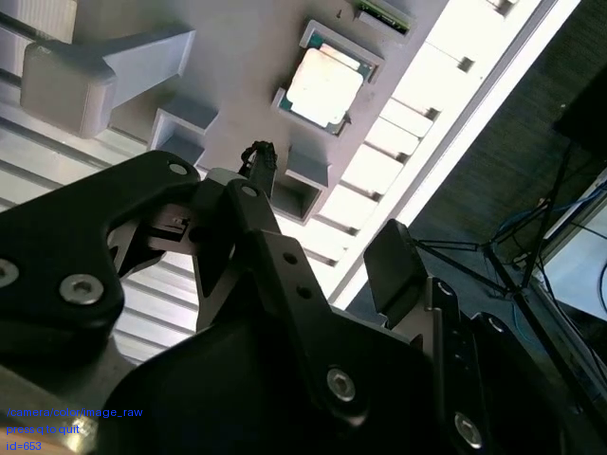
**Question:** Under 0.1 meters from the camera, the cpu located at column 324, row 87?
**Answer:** No.

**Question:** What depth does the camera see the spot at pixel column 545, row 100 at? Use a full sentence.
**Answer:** From the look of it, the spot at pixel column 545, row 100 is 1.060 meters from the camera.

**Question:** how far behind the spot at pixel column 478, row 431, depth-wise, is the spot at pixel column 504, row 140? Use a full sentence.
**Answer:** The depth of the spot at pixel column 504, row 140 exceeds that of the spot at pixel column 478, row 431 by 1.061 meters.

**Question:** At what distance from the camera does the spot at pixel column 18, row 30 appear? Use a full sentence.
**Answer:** The depth at the spot at pixel column 18, row 30 is 0.264 meters.

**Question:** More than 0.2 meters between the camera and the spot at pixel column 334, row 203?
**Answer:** Yes.

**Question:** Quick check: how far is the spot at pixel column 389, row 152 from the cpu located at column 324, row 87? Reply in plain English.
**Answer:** Straight-line distance, the spot at pixel column 389, row 152 to the cpu located at column 324, row 87: 0.080 meters.

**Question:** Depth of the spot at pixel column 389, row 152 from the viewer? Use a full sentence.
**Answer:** The spot at pixel column 389, row 152 has a depth from the camera of 0.303 meters.

